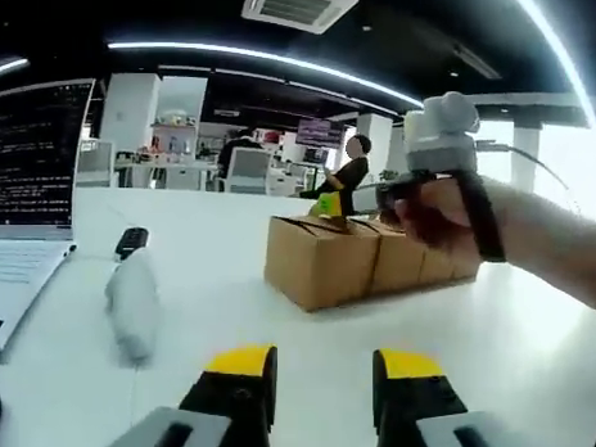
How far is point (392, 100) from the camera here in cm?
479.5

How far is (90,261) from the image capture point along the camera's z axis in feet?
0.943

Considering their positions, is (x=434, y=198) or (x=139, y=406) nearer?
(x=139, y=406)

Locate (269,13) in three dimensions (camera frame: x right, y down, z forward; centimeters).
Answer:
(-33.2, -206.7, 207.8)

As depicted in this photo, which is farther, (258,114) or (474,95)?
(258,114)

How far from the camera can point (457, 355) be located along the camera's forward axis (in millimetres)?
209

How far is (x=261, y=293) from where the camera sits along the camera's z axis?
306 millimetres

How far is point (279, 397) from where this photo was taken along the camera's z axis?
0.157 metres

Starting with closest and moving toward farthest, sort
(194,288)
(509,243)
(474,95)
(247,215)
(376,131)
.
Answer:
(509,243), (194,288), (247,215), (474,95), (376,131)

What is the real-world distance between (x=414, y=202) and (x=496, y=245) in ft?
0.258

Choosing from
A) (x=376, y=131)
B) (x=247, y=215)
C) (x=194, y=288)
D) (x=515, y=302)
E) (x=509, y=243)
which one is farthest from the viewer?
(x=376, y=131)

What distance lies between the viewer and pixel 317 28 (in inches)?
90.97

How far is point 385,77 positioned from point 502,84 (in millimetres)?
1906

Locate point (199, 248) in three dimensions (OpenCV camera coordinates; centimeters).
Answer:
(-15.9, 4.0, 41.8)

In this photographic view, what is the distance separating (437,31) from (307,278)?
3.228 metres

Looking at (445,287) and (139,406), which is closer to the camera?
(139,406)

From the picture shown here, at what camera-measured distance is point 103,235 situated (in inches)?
15.13

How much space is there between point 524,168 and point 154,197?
4932 mm

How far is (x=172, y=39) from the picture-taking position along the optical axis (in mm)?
2861

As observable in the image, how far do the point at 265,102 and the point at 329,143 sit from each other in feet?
9.167

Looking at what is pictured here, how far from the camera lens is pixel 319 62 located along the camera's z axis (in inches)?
143.36

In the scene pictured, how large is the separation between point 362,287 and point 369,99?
5.412 metres

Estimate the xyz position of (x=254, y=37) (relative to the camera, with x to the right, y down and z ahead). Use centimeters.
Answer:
(-63.4, -251.2, 302.9)
